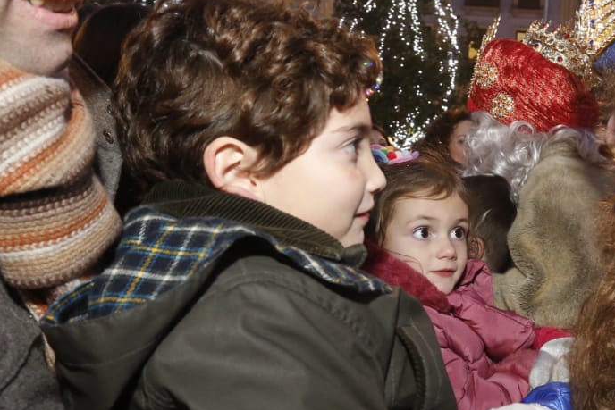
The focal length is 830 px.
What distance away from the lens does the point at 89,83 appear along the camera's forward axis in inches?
86.7

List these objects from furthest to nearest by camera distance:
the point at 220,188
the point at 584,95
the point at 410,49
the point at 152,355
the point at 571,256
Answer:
the point at 410,49 → the point at 584,95 → the point at 571,256 → the point at 220,188 → the point at 152,355

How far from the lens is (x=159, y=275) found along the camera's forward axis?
5.26ft

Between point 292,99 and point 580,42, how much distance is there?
874 millimetres

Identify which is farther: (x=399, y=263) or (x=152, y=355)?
(x=399, y=263)

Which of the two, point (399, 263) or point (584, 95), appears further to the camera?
point (584, 95)

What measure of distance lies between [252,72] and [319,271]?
0.61 meters

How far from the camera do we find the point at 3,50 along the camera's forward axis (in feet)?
5.29

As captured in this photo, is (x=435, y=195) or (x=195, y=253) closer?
(x=195, y=253)

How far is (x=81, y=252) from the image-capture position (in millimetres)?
1619

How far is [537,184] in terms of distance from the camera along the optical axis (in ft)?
13.6

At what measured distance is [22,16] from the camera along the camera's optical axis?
5.24 ft

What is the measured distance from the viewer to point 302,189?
2092 mm

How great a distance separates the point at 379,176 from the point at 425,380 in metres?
0.65

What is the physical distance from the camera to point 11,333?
4.99 ft

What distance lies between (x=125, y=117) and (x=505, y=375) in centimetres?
179

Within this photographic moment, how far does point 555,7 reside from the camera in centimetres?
1208

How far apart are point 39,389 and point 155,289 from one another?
27cm

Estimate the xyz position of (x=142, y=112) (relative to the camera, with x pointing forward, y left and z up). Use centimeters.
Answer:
(211, 39, 22)

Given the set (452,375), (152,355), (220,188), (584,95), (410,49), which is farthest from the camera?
(410,49)

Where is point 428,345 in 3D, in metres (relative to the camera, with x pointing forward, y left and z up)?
(1.82, -0.27, -0.31)

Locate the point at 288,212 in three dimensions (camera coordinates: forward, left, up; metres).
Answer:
(2.09, 0.04, -0.02)

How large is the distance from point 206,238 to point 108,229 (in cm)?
21
